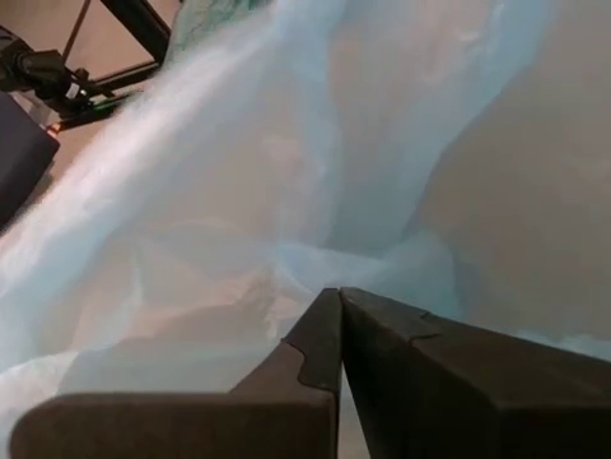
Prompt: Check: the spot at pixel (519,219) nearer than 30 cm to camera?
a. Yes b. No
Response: a

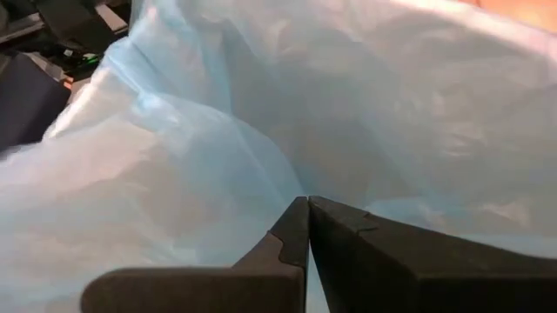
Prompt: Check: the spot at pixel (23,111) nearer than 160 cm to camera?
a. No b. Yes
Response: b

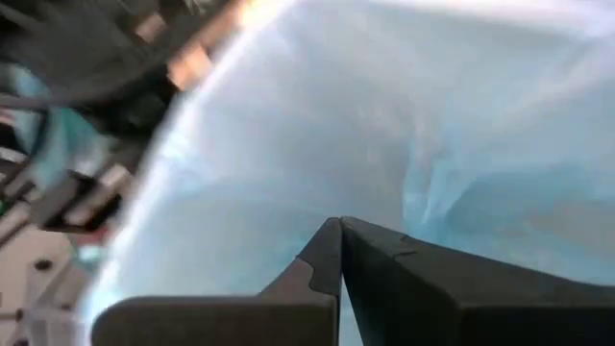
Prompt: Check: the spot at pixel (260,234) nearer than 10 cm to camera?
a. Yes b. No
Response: b

